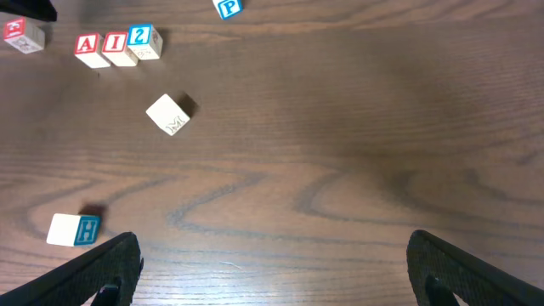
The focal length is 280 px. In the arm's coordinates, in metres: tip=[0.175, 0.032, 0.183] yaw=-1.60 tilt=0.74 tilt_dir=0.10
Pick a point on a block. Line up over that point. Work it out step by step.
Block: pixel (74, 228)
Spot straight below the gripper: (292, 243)
Gap right in the picture ≈ -0.223 m
Gap up in the picture ≈ 0.013 m
Picture right, in the arm's axes = (cos(yaw), sin(yaw)) = (cos(-1.60), sin(-1.60)) = (-0.029, -1.000)
Picture up, in the arm's axes = (-sin(yaw), cos(yaw)) = (1.000, -0.029)
Move = gap right × picture right + gap up × picture up = -0.223 × (-0.029, -1.000) + 0.013 × (1.000, -0.029) = (0.019, 0.223) m
Target = tip + move = (0.175, 0.032) + (0.019, 0.223) = (0.194, 0.255) m
Distance to move = √(0.019² + 0.223²) = 0.224 m
Lined up already (within 0.02 m)? 0.224 ≥ 0.02, so no
